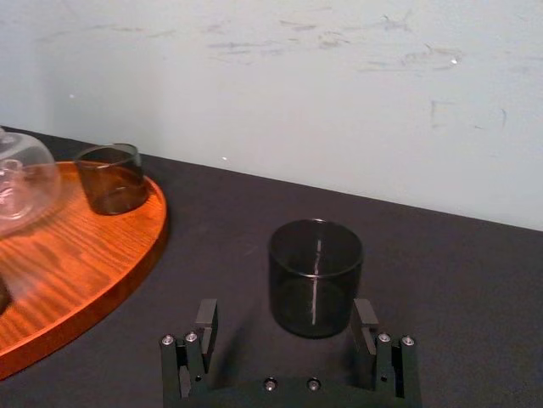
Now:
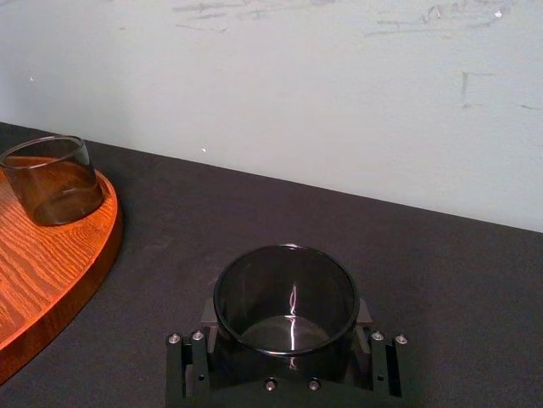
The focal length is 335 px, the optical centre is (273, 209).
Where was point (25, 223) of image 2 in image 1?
[87, 213]
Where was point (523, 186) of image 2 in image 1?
[479, 186]
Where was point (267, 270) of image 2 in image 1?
[295, 237]
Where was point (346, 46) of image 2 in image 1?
[345, 79]
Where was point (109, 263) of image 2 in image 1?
[164, 241]
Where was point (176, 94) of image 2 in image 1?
[205, 112]
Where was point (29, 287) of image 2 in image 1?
[106, 258]
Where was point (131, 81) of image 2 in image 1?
[165, 100]
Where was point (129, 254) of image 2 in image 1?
[177, 236]
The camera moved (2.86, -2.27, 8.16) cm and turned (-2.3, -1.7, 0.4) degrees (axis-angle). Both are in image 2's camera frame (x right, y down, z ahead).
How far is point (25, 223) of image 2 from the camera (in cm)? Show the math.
In image 1: (87, 213)
Lens distortion: small
Corrected for the turn = (87, 213) rotated by (2.3, 1.7, -0.4) degrees = (100, 201)
Parallax in x = 100 - 25 = 75 px
Pixels from centre = 100 - 273 = -173 px
Depth = (focal length * move right - pixels from centre * move ahead) / parallax = (335 * 2.86 - (-173) * 8.16) / 75 = (958.1 - (-1411.68)) / 75 = 2369.78 / 75 = 31.6 cm
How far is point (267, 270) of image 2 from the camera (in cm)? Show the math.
In image 1: (295, 237)
Lens distortion: small
Corrected for the turn = (295, 237) rotated by (2.3, 1.7, -0.4) degrees = (305, 223)
Parallax in y = 223 - 270 = -47 px
Pixels from centre = 223 - 209 = 14 px
Depth = (focal length * move down - pixels from centre * move ahead) / parallax = (335 * (-2.27) - 14 * 8.16) / (-47) = (-760.45 - 114.24) / (-47) = -874.69 / (-47) = 18.6 cm
